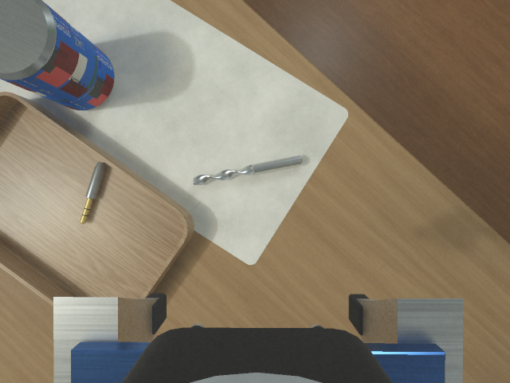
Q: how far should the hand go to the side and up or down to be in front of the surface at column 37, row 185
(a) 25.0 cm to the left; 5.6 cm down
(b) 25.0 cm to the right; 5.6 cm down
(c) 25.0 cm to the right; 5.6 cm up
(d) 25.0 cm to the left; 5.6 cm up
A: d
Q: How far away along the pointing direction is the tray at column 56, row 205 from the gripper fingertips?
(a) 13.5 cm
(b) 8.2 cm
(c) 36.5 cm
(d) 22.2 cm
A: d
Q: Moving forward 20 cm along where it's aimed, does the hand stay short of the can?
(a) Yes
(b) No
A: b
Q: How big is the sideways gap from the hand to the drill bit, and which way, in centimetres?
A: 0.7 cm to the left.
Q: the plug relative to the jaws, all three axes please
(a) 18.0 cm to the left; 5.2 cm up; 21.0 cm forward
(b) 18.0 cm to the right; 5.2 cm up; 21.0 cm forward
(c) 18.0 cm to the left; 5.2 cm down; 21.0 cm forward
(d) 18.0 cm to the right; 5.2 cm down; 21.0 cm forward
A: a
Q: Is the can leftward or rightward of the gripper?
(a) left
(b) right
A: a
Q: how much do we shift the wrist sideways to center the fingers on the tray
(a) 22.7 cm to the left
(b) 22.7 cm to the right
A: a
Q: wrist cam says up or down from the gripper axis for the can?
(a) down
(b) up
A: b
